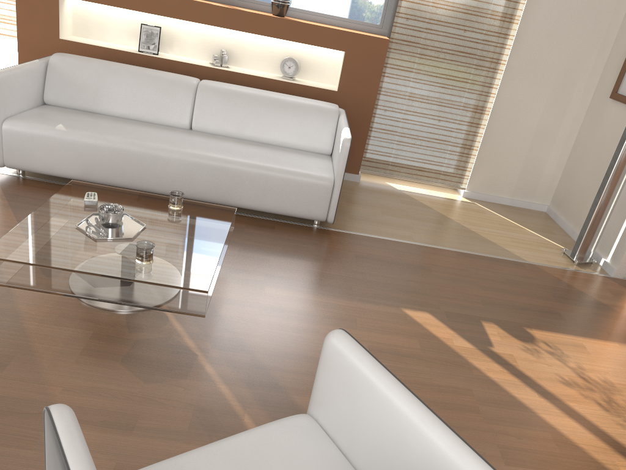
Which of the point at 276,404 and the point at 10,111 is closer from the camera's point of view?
the point at 276,404

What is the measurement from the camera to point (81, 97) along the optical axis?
3861 millimetres

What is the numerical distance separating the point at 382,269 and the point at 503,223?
5.44 ft

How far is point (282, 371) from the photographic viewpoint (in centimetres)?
230

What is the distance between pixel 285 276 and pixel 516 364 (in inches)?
50.1

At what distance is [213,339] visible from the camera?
2402 millimetres

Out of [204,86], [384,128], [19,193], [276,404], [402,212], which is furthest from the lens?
[384,128]

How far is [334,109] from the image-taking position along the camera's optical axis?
400cm

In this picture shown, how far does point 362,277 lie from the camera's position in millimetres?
3184

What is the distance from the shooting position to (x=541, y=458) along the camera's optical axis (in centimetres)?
211

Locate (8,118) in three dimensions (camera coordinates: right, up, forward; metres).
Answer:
(-1.92, 0.74, 3.43)

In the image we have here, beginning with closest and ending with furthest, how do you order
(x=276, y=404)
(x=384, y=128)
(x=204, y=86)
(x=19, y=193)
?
(x=276, y=404), (x=19, y=193), (x=204, y=86), (x=384, y=128)

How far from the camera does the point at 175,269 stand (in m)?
2.30

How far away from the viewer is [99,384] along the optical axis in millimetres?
2040

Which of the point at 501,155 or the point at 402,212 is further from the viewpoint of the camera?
the point at 501,155

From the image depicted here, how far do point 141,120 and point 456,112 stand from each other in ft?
8.41

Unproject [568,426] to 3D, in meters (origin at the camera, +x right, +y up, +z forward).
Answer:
(1.09, -0.82, 2.31)

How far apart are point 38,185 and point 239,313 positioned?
1817 millimetres

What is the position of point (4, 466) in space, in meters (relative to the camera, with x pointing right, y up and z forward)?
(-0.94, -0.71, 1.66)

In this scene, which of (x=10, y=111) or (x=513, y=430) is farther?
(x=10, y=111)

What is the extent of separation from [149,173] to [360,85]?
1.91m

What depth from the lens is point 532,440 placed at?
7.20 feet

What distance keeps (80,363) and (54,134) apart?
6.05 ft
